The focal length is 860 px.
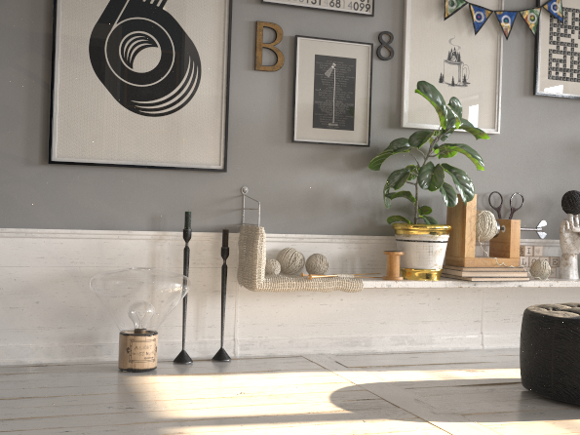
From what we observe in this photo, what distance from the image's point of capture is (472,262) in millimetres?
4307

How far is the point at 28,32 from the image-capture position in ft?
12.7

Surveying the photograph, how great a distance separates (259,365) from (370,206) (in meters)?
1.02

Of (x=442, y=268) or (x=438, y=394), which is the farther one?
(x=442, y=268)

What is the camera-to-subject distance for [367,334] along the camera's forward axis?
174 inches

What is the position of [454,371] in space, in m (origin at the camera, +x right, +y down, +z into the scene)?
(0.76, 0.71, 3.94)

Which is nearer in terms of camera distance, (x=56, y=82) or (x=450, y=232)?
(x=56, y=82)

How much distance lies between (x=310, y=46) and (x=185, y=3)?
641 millimetres

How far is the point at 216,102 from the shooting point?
13.5ft

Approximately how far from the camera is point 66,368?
3.81 meters

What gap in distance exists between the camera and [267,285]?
392 cm

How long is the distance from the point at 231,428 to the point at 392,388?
0.91 metres

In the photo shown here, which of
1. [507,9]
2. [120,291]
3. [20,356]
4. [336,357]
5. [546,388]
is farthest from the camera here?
[507,9]

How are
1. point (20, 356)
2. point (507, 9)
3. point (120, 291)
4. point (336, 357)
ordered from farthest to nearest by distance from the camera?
point (507, 9)
point (336, 357)
point (20, 356)
point (120, 291)

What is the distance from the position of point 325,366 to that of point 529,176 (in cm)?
165

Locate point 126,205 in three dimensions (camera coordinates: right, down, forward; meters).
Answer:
(-0.75, -0.06, 4.03)

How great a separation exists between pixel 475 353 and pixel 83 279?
1998 millimetres

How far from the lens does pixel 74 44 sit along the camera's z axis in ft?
12.9

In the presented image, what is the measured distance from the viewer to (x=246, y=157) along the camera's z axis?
13.8 ft

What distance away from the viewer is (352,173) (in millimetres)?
4378

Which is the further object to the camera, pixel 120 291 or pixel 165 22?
pixel 165 22

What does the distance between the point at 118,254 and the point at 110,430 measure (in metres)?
1.36

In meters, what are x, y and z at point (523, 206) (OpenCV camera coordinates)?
(1.29, -0.06, 4.70)
